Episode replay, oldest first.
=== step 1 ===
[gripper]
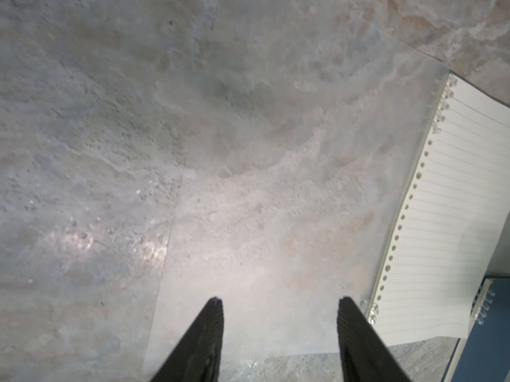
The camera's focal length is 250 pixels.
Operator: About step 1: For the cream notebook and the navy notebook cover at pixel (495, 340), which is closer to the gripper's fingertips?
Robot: cream notebook
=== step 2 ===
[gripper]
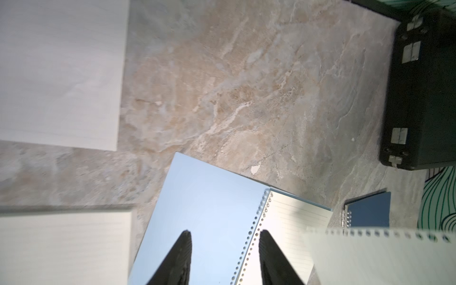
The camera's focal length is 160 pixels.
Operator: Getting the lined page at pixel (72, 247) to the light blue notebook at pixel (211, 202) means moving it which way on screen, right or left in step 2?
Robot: right
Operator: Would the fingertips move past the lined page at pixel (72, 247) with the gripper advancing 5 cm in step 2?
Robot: No.
